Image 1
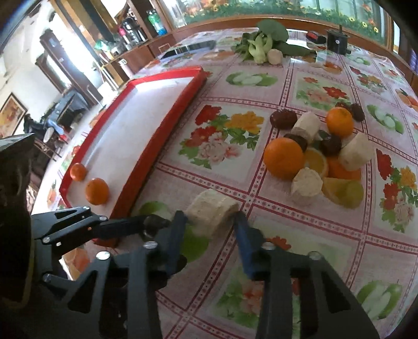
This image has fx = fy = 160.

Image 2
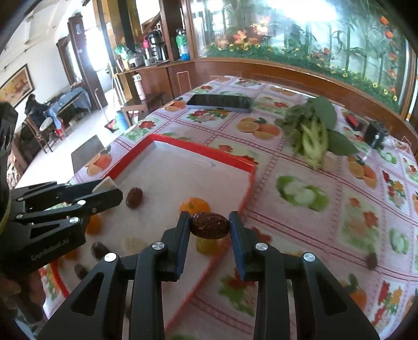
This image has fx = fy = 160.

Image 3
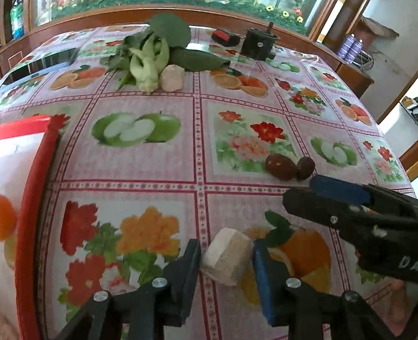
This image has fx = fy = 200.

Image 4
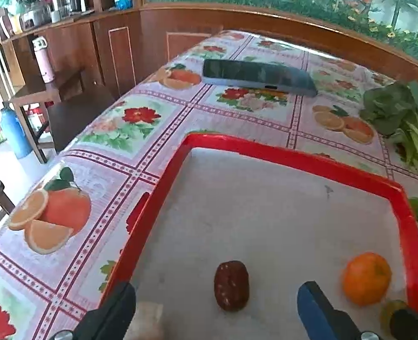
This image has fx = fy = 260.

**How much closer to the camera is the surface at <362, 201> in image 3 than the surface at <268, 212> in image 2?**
54 millimeters.

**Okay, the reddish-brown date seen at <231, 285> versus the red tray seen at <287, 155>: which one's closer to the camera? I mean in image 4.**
The reddish-brown date.

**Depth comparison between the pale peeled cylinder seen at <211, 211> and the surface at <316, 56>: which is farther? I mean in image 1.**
The surface at <316, 56>.

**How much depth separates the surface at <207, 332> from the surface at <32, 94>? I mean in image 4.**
902 millimeters.

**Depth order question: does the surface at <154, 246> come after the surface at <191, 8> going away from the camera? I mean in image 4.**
No.

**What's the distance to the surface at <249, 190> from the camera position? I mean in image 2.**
177 millimeters.

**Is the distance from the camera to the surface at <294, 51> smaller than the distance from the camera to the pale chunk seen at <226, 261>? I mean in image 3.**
No.

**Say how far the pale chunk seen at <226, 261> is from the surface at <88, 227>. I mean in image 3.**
96 millimeters.

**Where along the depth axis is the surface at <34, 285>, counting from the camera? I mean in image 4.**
136 millimeters.

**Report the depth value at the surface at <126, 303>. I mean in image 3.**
62 millimeters.

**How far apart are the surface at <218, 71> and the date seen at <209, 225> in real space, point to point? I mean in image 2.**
1312 millimeters.

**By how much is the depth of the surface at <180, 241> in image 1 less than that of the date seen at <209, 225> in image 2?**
20 millimeters.

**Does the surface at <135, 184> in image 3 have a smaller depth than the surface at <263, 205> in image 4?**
Yes.

